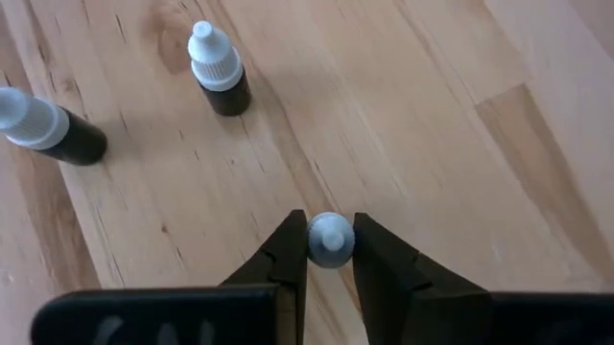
Prompt: Give me the range from the camera to pixel x=393, y=252. In inches, please.
Response: 2.9 in

Prompt: i need the depth for pixel x=481, y=38
In inches, please.
Response: 6.2 in

Prompt: Say the depth of pixel x=213, y=46. In inches, please.
Response: 3.9 in

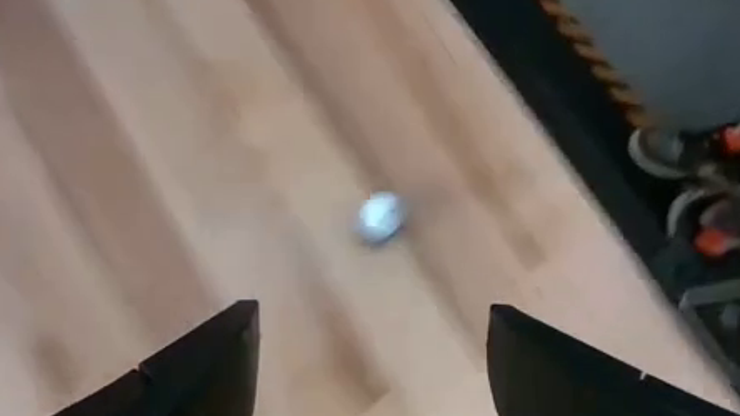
Prompt: Give me the range from the camera to pixel x=374, y=167. In inches, please.
Response: 11.1 in

Prompt: i need the depth for pixel x=422, y=22
In inches, please.
Response: 12.1 in

Prompt: Say the depth of pixel x=182, y=280. In inches, please.
Response: 10.1 in

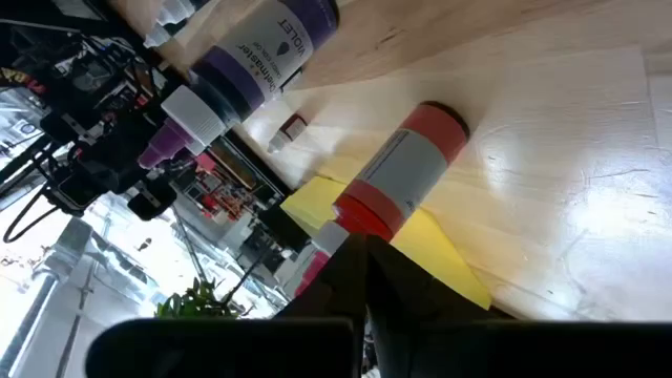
Prompt: Give me the range from the camera to pixel x=276, y=169. In inches, please.
Response: 27.5 in

Prompt: i need the depth for pixel x=593, y=309
In inches, please.
Response: 9.5 in

Prompt: Say the depth of pixel x=422, y=277. In inches, please.
Response: 2.9 in

